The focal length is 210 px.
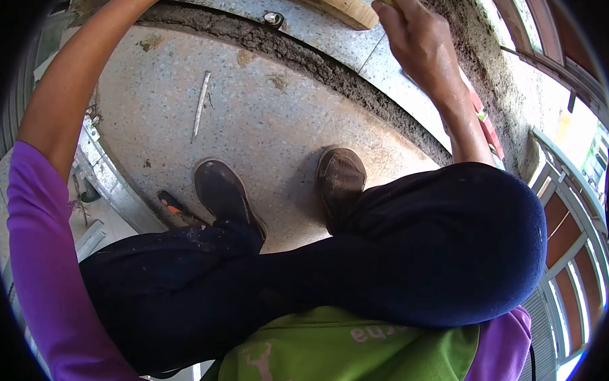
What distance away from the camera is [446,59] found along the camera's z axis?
0.442 feet

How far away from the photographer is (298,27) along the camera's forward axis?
26.2cm

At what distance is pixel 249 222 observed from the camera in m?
0.42

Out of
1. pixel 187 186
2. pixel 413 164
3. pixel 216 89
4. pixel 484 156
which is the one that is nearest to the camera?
pixel 484 156

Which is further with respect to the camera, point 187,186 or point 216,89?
point 187,186

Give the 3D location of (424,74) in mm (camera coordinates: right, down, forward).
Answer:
(121, -119, 158)

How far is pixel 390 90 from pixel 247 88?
0.924ft

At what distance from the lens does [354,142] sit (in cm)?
42.1

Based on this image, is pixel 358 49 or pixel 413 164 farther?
pixel 413 164

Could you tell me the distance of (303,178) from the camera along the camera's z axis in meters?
0.46

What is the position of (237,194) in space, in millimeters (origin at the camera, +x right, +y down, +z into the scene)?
(-132, 8, 393)

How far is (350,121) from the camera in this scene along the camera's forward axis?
386 millimetres

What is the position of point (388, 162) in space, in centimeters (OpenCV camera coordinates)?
(20.5, -6.8, 47.0)

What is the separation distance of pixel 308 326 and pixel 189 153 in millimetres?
369

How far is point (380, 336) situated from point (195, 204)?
46.3 centimetres

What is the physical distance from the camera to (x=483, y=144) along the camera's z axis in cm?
18.6

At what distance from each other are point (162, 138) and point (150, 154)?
0.05 meters

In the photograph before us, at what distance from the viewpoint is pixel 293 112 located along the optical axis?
35.7 cm

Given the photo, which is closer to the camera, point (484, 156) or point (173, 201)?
point (484, 156)

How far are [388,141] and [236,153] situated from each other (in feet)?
1.08

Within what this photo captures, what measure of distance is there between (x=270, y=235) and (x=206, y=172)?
0.28 metres

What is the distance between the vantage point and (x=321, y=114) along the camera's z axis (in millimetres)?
369

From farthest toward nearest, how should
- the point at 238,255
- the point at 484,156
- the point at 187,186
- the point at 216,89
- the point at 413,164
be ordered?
the point at 413,164 → the point at 187,186 → the point at 238,255 → the point at 216,89 → the point at 484,156
